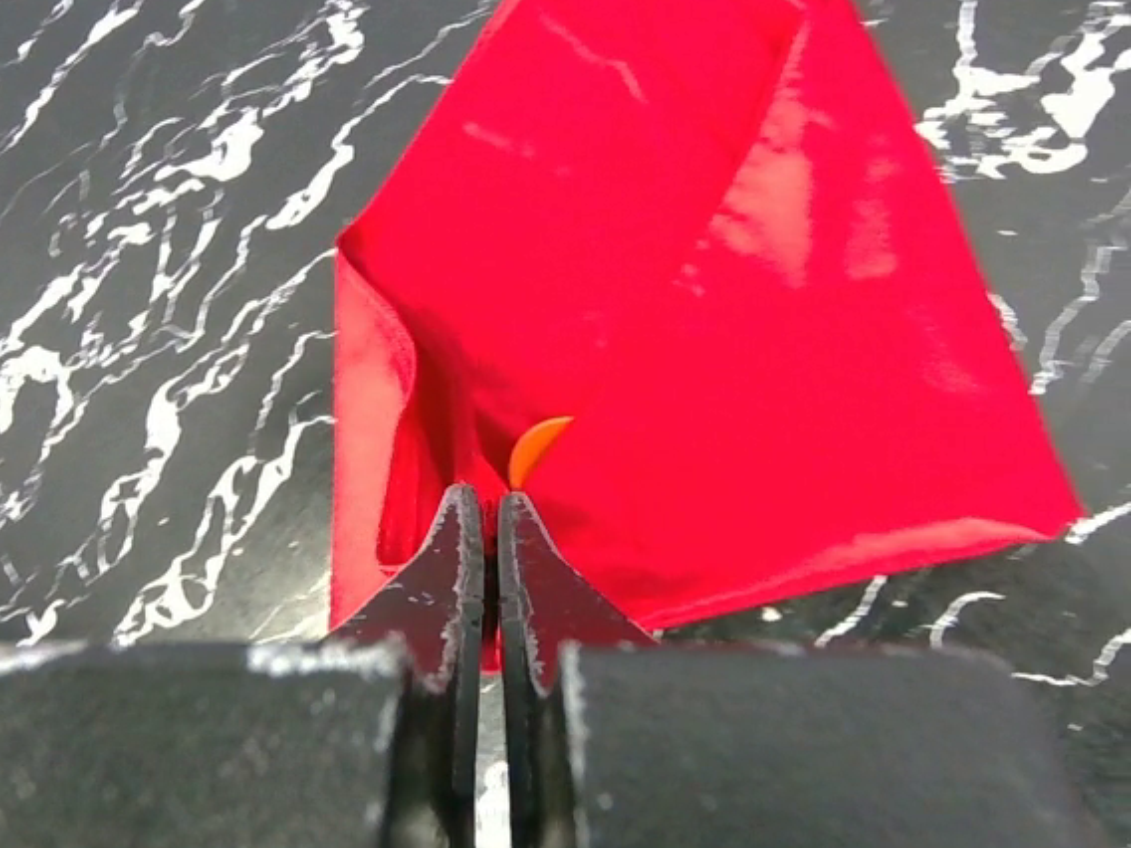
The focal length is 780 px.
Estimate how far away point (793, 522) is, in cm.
27.0
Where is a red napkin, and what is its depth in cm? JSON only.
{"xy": [664, 225], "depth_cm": 32.0}
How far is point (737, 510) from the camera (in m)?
0.278
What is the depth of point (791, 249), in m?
0.302
